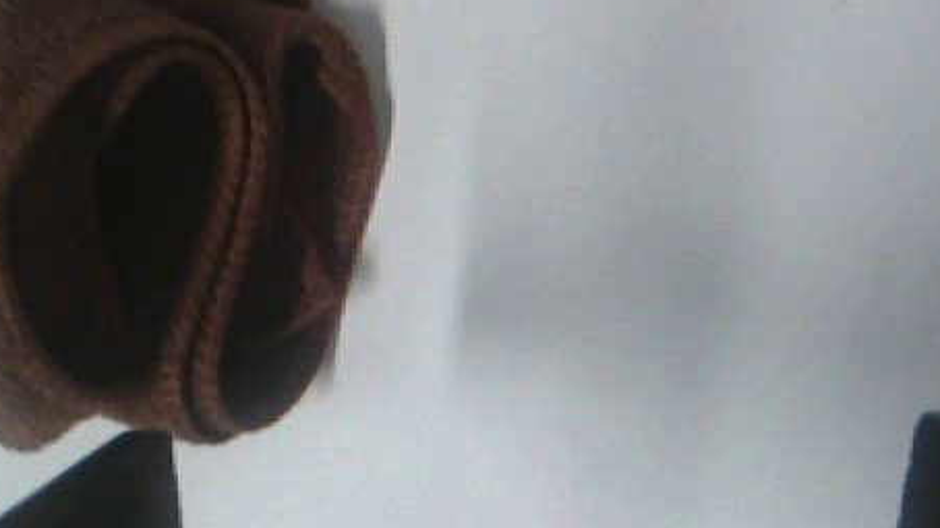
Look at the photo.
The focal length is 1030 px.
> Would a 3 cm advance of the TCP along its approach vector fall short of the towel seen at column 125, row 152? True or false?
True
> For alignment with the towel seen at column 125, row 152, how should the TCP move sideways and vertically in the tool frame? Report lengths in centimeters.
Left: 6.0 cm / up: 2.8 cm
